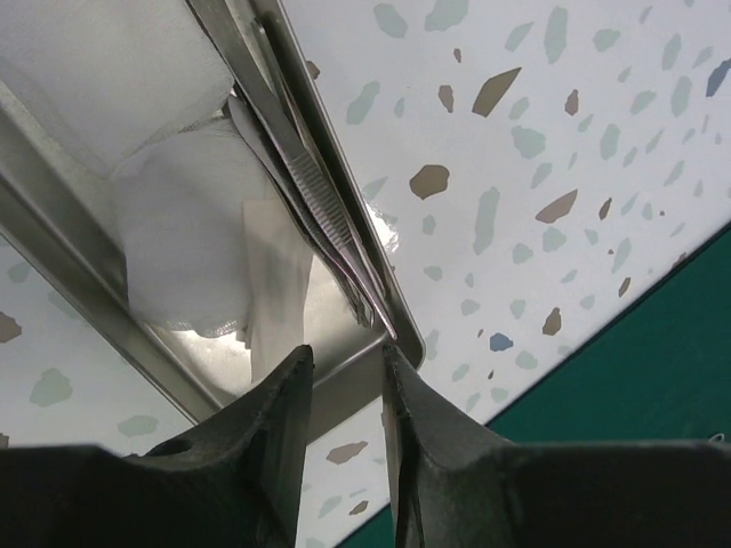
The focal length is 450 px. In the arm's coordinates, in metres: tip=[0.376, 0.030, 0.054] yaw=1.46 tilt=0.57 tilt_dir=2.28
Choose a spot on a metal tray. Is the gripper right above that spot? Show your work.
Metal tray: pixel (57, 216)
Spot straight below the gripper: (309, 295)
Offset right in the image ~ -0.078 m
Offset up in the image ~ 0.045 m
Image right, in the arm's axes = (cos(yaw), sin(yaw)) = (cos(1.46), sin(1.46)) = (0.111, 0.994)
Image up, in the arm's axes = (-sin(yaw), cos(yaw)) = (-0.994, 0.111)
Move = offset right * image right + offset up * image up = -0.078 * (0.111, 0.994) + 0.045 * (-0.994, 0.111) = (-0.053, -0.073) m
Goal = tip + move = (0.376, 0.030) + (-0.053, -0.073) = (0.323, -0.043) m
Distance to move = sqrt((-0.053)**2 + (-0.073)**2) = 0.090 m
Lined up (within 0.02 m)? 0.090 >= 0.02, so no
